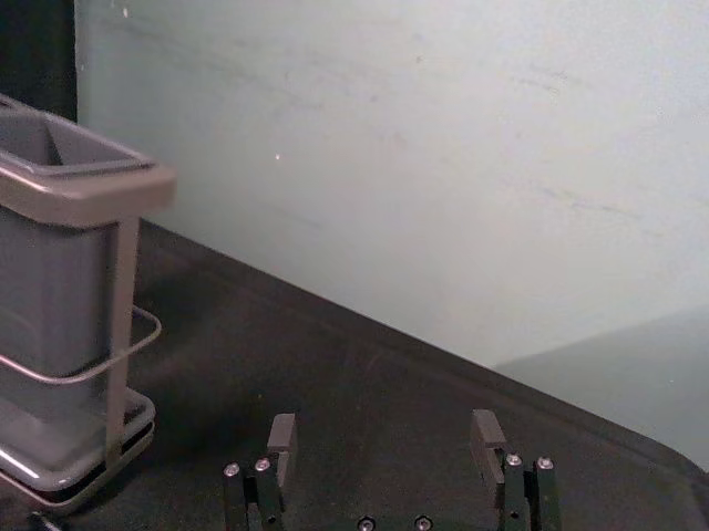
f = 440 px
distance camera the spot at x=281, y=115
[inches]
about 27.9 inches
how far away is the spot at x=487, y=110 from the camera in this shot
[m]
about 0.618 metres
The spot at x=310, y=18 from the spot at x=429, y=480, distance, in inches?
about 24.9 inches
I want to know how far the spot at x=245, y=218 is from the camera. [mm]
about 798 millimetres
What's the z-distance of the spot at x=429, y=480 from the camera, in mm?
about 291 millimetres
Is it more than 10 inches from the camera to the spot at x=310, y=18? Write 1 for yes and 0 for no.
1
